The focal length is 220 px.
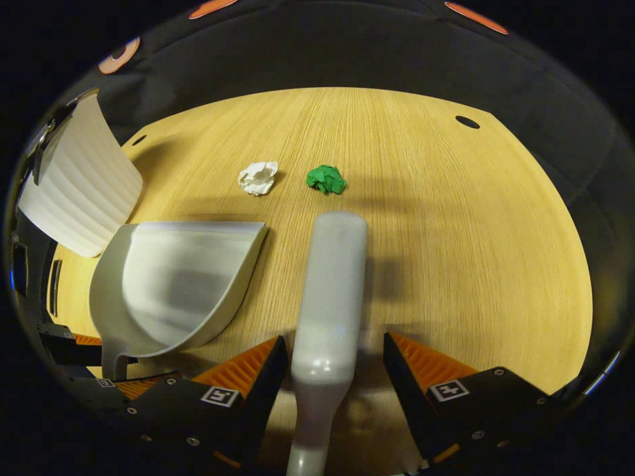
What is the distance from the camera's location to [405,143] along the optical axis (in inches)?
9.81

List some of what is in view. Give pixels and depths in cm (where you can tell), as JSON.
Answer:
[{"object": "wooden desk", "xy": [467, 233], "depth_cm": 17.6}, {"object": "small broom", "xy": [332, 281]}, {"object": "white paper wad", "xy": [257, 177], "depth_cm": 20.6}, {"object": "green wad", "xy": [326, 178], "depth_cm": 20.6}]

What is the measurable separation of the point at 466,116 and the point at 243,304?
0.525m

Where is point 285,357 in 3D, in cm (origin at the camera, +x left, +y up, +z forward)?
(2.4, -9.7, 13.4)

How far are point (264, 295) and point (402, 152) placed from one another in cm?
24.0

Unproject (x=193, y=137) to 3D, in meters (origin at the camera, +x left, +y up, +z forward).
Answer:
(0.233, 0.216, 0.319)

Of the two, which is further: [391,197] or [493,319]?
[391,197]

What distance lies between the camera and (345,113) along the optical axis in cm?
29.9

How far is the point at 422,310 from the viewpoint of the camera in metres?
0.147

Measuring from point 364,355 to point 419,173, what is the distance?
0.216 metres

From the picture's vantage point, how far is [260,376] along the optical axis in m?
0.091

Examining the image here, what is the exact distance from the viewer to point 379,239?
0.183 meters

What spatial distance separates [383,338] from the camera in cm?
13.3

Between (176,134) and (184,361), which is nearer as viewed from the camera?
(184,361)

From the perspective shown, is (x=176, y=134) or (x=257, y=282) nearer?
(x=257, y=282)

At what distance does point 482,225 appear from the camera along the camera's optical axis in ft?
0.587

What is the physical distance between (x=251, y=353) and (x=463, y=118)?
520 millimetres

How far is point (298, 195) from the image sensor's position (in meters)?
0.216
